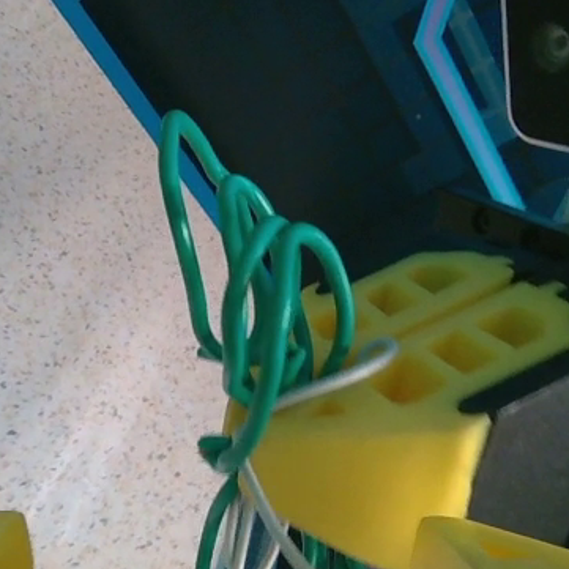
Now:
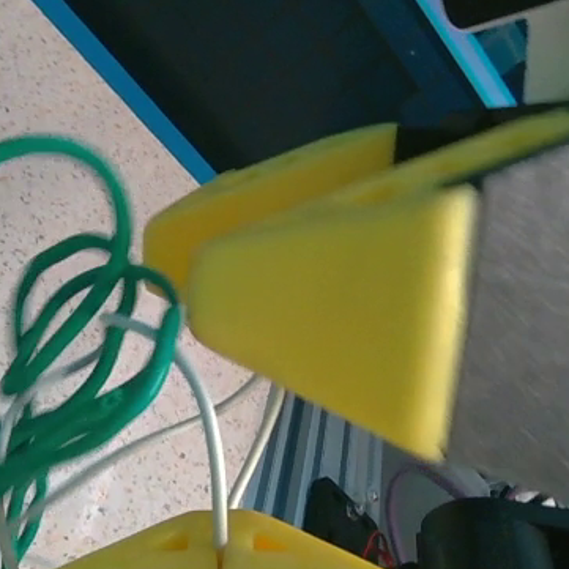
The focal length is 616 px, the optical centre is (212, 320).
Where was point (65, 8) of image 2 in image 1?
[96, 33]
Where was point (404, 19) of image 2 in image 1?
[414, 85]
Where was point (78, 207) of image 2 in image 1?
[99, 227]
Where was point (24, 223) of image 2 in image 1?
[50, 238]
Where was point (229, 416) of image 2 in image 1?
hidden
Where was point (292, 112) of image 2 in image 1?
[300, 156]
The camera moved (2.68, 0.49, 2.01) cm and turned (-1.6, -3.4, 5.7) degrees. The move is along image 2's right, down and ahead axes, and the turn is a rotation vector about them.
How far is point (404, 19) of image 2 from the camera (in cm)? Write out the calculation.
Same point in image 1: (414, 85)
Lens distortion: small
Without the rotation = (414, 85) rotated by (1.6, 3.4, -5.7) degrees = (432, 39)
Shift in x = 432 - 404 = 28 px
Pixels from centre = 432 - 212 = 220 px
Depth = (focal length · move right - pixels from centre · move ahead) / shift = (616 · 2.68 - 220 · 2.01) / 28 = (1650.88 - 442.2) / 28 = 1208.68 / 28 = 43.2 cm
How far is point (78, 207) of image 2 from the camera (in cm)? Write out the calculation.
Same point in image 1: (99, 227)
Lens distortion: small
Without the rotation = (99, 227) rotated by (1.6, 3.4, -5.7) degrees = (127, 220)
Shift in x = 127 - 78 = 49 px
Pixels from centre = 127 - 212 = -85 px
Depth = (focal length · move right - pixels from centre · move ahead) / shift = (616 · 2.68 - (-85) · 2.01) / 49 = (1650.88 - (-170.85)) / 49 = 1821.73 / 49 = 37.2 cm
